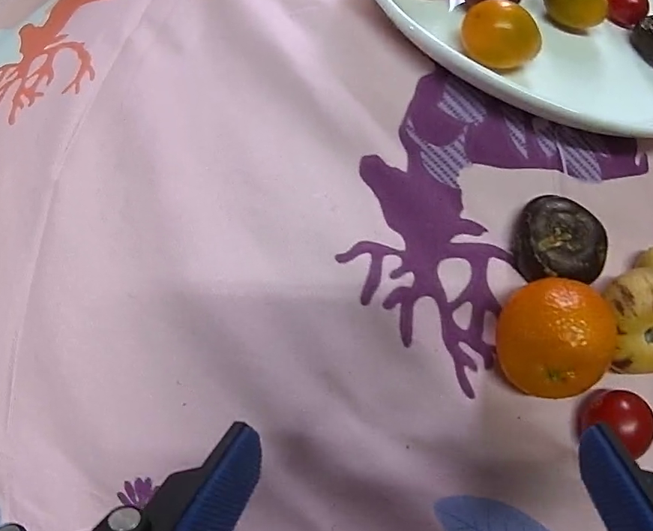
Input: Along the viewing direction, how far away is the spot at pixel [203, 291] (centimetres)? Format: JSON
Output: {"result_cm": 19}
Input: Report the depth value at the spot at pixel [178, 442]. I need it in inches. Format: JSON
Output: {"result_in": 7}
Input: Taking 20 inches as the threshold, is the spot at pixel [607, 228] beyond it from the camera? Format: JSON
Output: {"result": false}
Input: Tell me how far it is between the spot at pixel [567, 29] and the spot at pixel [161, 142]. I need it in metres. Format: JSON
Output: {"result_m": 0.25}
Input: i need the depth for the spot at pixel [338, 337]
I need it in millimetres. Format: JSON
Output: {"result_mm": 181}
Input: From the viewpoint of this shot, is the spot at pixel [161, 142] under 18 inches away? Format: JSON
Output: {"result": true}
